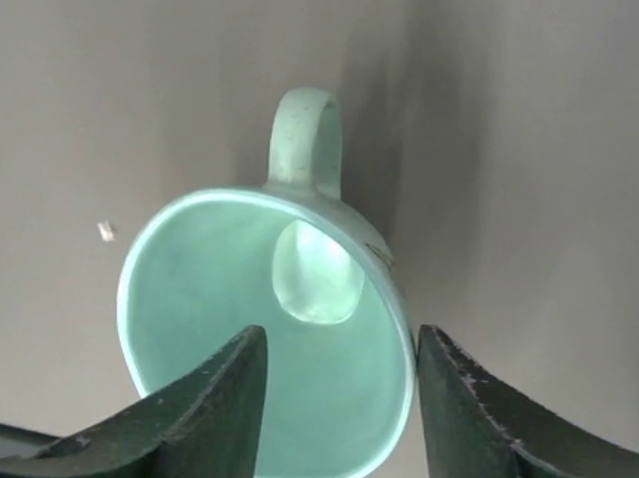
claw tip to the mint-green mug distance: 5 cm
